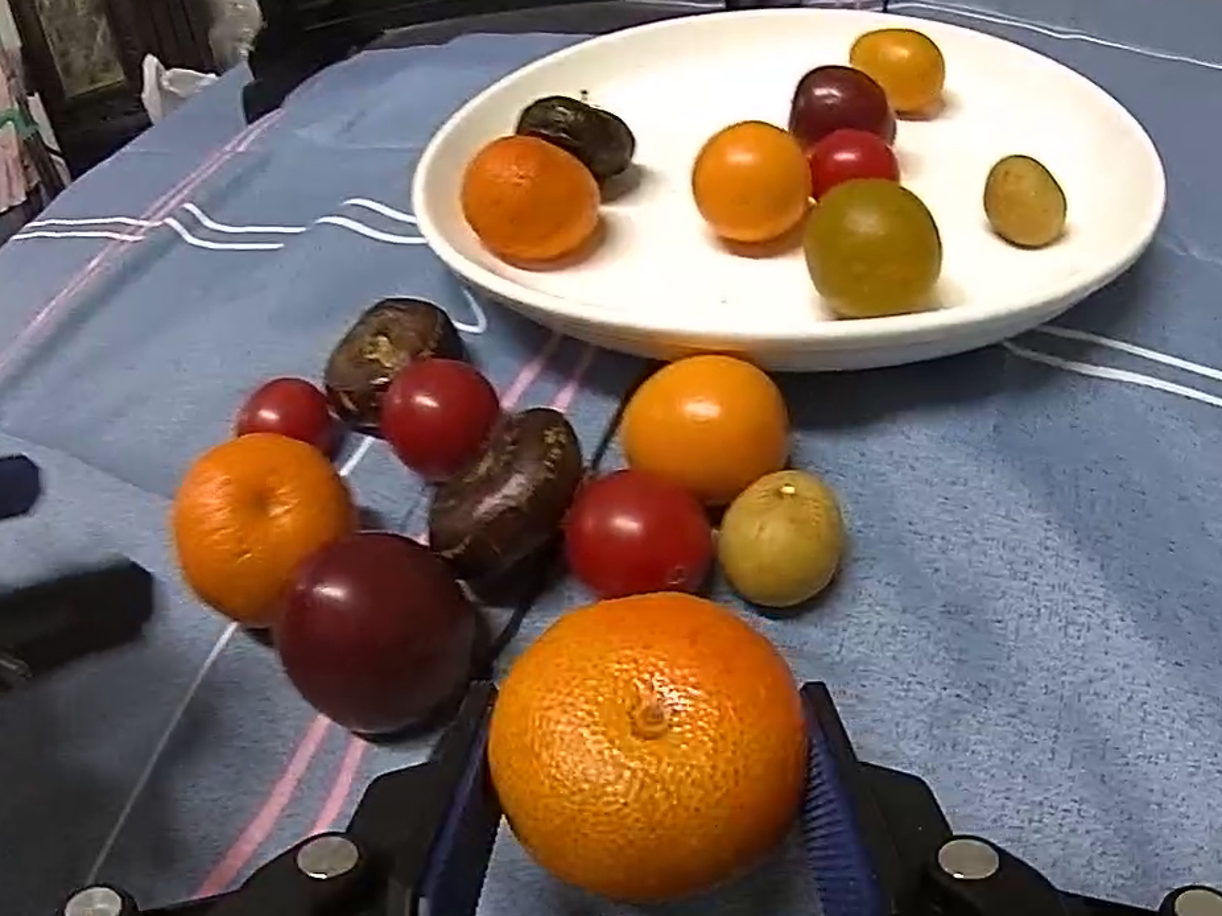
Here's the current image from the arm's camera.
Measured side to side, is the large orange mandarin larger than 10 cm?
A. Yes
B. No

B

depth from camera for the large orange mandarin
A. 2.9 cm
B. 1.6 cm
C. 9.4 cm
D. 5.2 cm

C

